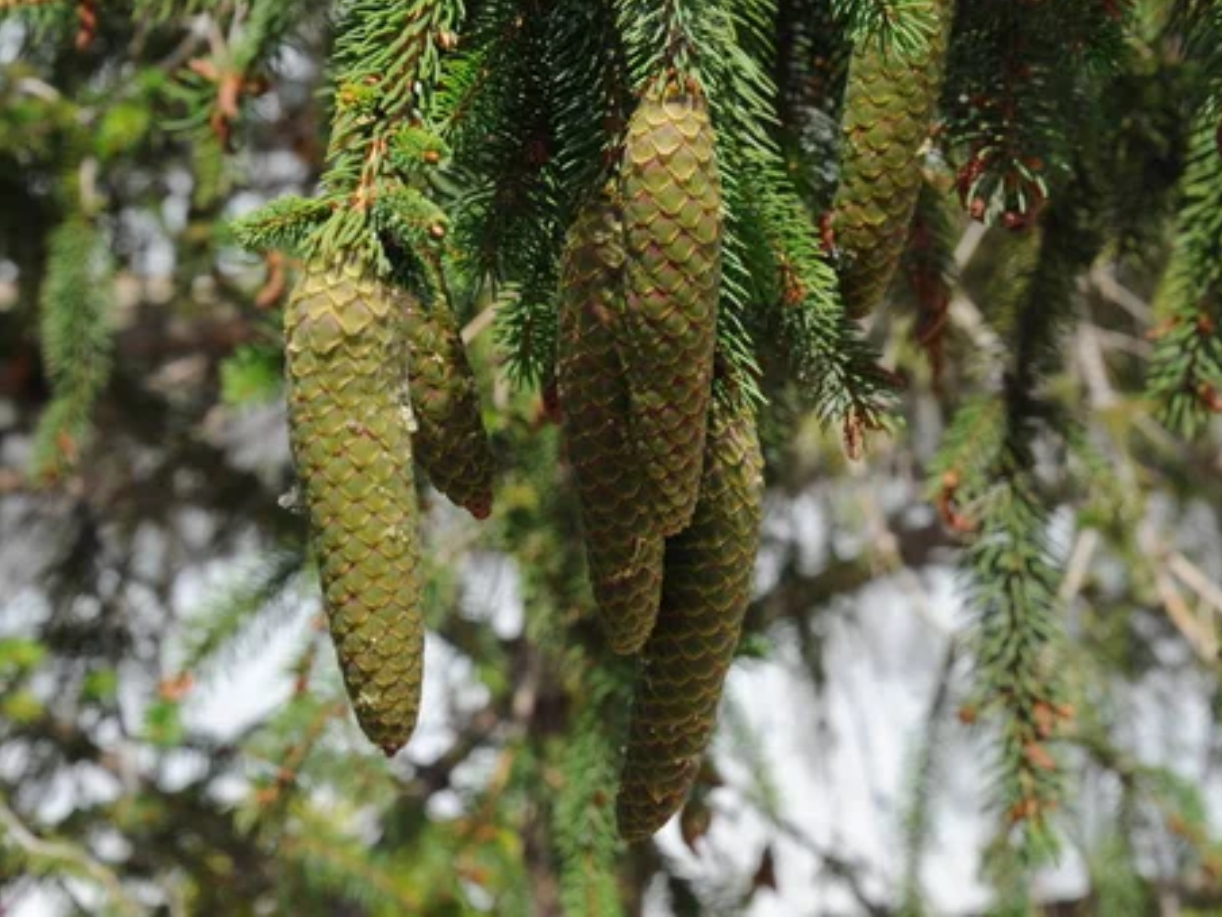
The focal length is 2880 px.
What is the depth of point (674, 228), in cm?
73.6
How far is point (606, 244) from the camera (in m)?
0.756
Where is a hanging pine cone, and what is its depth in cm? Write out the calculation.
Pixel: (358, 485)
Endpoints: (331, 258), (390, 750)
Size in the image = sqrt((390 - 331)^2 + (750 - 258)^2) = 496 px
Physical size: about 12.8 cm
Depth = focal length * physical size / size in the image = 2880 * 12.8 / 496 = 74.3 cm
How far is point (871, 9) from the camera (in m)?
0.817
